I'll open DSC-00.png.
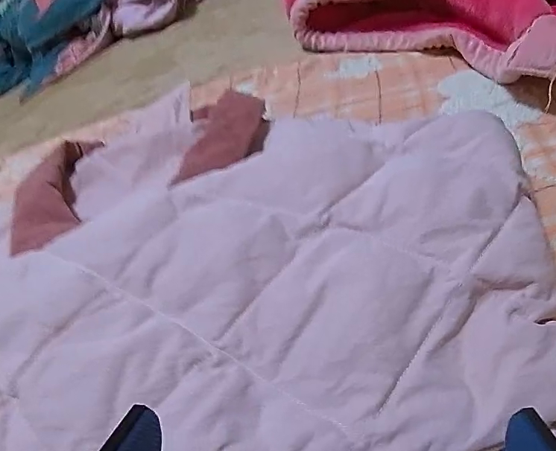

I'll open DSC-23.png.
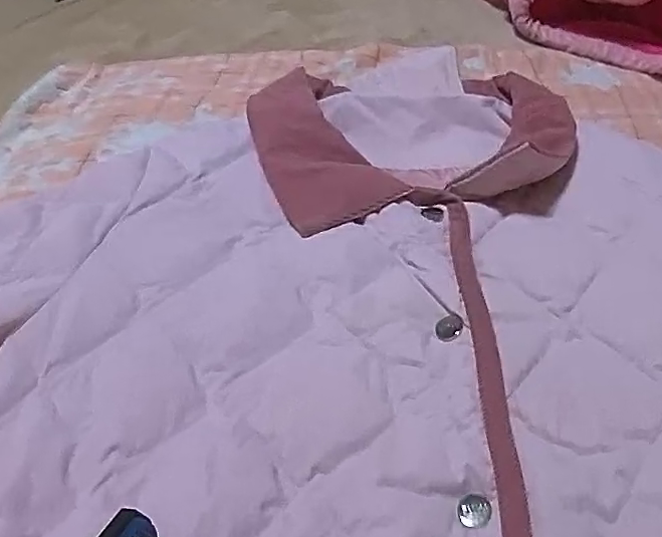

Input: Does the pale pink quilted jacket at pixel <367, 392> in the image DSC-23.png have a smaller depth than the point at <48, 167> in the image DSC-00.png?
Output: yes
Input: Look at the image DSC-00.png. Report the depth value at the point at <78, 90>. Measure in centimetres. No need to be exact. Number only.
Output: 76
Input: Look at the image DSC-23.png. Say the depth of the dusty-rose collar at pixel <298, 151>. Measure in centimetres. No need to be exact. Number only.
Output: 40
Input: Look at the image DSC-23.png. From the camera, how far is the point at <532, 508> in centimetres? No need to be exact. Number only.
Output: 23
